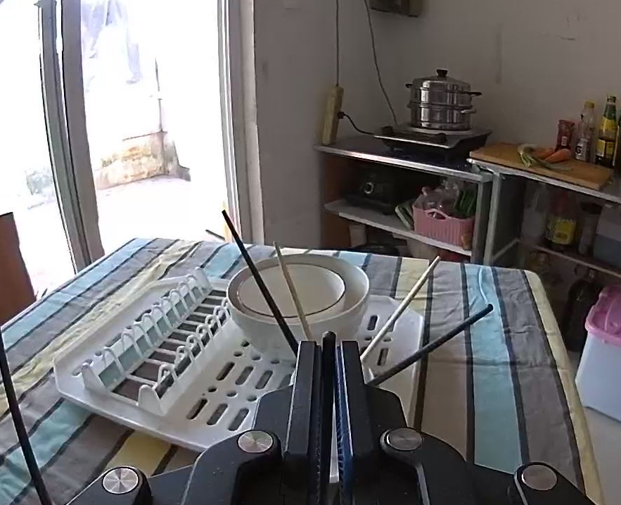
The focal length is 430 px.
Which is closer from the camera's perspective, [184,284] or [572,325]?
[184,284]

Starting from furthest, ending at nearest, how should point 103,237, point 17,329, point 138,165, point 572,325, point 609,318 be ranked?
point 138,165 > point 572,325 > point 103,237 > point 609,318 > point 17,329

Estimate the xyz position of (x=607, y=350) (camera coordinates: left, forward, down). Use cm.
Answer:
(-88.9, 105.4, 29.8)

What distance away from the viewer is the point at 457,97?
142.8 cm

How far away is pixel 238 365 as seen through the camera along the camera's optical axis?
46.4 centimetres

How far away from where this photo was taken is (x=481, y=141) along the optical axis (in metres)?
1.505

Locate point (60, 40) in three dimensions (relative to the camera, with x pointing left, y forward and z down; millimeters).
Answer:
(758, 1033, -632)

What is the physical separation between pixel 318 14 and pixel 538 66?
2.905 ft

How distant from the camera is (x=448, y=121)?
4.798ft

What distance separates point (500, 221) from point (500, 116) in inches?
20.66

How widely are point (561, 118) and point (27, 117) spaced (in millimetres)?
1866

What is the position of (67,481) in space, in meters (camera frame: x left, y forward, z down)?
(0.219, 0.304, 0.205)

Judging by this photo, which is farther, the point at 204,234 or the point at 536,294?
the point at 204,234

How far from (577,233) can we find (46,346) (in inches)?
63.56

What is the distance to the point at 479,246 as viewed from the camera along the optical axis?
4.492 feet

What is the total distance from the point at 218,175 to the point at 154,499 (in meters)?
1.756

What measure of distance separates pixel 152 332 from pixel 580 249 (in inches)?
58.20

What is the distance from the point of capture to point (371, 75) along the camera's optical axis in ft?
5.827

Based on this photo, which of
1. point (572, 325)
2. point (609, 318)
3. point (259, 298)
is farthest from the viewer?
point (572, 325)

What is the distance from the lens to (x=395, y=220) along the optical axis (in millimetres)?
1633

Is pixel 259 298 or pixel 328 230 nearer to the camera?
pixel 259 298

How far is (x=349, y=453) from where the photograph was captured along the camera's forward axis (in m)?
0.076

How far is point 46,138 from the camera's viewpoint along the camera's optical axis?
3.768 ft
